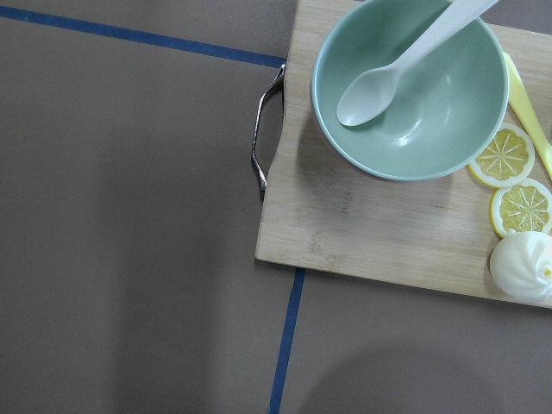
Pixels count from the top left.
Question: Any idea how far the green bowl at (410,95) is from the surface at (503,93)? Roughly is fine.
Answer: I get 7 cm.

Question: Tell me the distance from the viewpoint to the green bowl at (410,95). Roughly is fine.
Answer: Approximately 33 cm.

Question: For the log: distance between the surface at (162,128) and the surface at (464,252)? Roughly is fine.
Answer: Roughly 29 cm in a straight line.

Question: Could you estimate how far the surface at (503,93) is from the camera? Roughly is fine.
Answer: Estimated at 28 cm.

